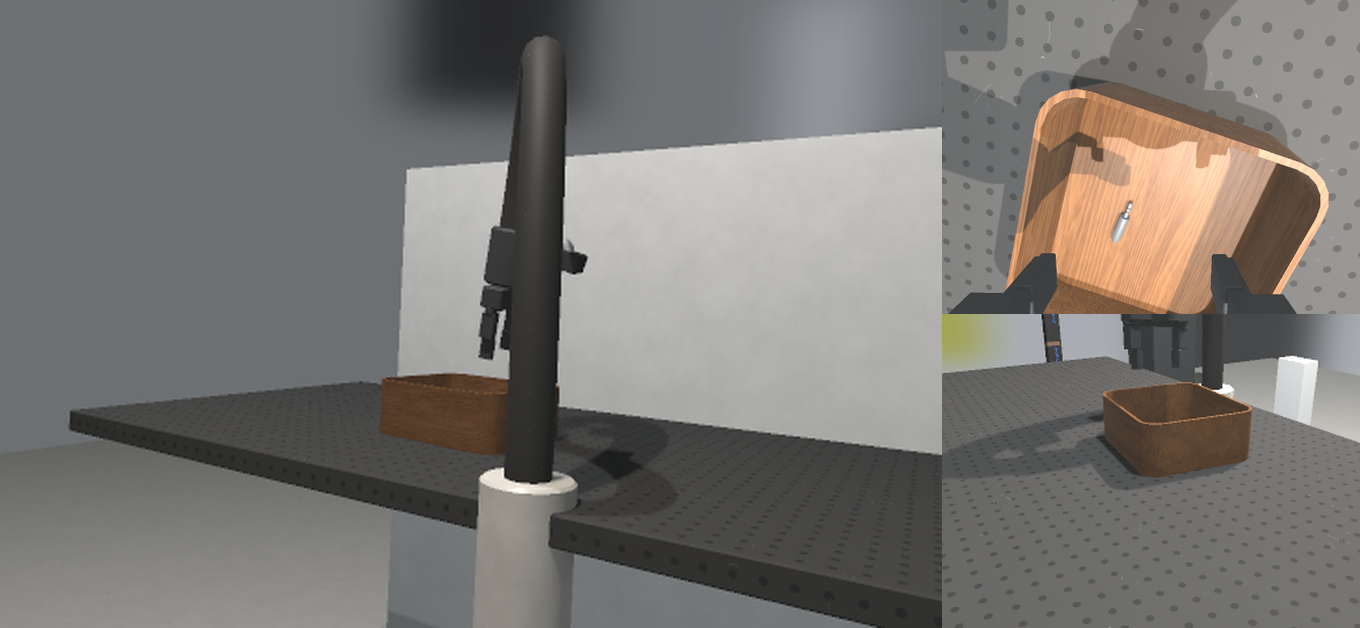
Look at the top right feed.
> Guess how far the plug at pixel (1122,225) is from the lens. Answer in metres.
0.246
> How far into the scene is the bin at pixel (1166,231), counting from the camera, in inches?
9.9
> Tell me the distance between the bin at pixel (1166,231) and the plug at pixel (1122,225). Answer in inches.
1.5
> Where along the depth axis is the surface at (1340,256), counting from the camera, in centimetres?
24.2
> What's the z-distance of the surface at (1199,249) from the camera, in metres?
0.253
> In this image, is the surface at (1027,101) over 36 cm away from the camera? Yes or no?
no
